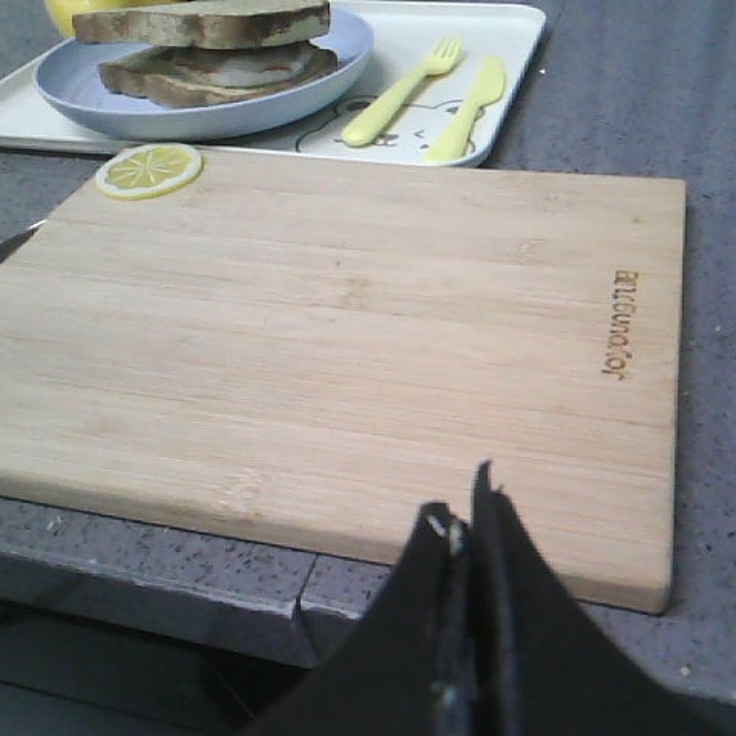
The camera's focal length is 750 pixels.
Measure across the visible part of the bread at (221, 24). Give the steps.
Actual size ≈ 16.8 cm
Edges: (74, 24), (328, 24)
Size in the image = 328 − 74 = 254 px
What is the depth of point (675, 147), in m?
0.455
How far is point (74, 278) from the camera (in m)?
0.360
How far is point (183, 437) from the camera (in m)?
0.281
